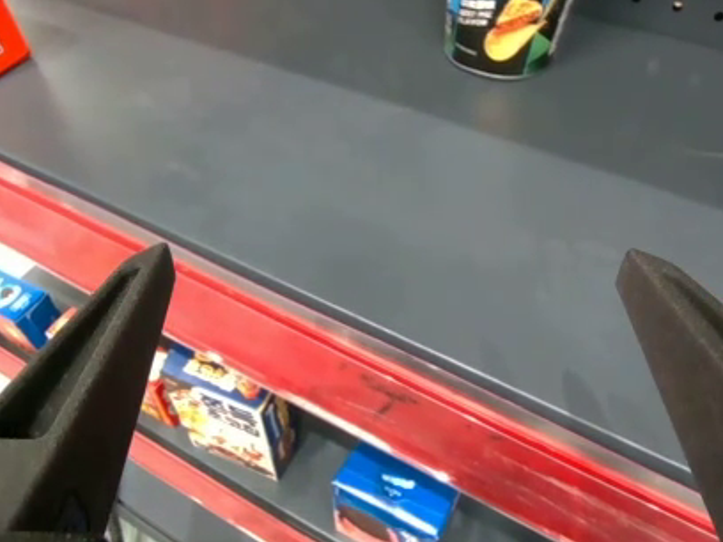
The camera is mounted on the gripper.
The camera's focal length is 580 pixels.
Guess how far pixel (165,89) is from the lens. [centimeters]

Roughly 31.8 centimeters from the viewpoint.

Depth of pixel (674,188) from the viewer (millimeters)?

290 millimeters.

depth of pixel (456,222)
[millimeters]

Roughly 269 millimeters.

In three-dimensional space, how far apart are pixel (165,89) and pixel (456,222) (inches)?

I'd say 6.8 inches.

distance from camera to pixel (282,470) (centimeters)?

Roughly 53.8 centimeters from the viewpoint.

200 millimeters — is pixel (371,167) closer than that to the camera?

Nope.

